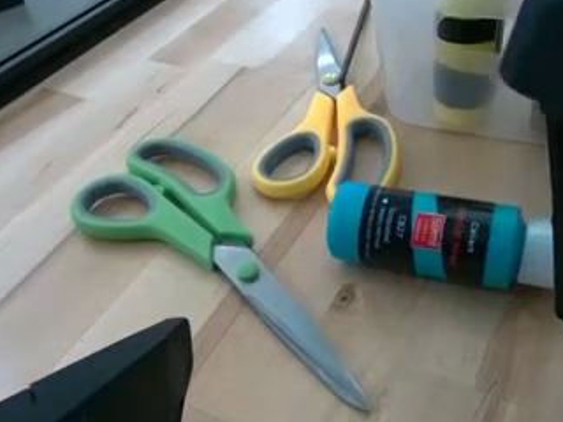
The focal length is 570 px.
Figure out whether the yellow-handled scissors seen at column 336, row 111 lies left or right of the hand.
left

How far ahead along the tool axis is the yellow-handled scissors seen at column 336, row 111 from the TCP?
9.5 inches

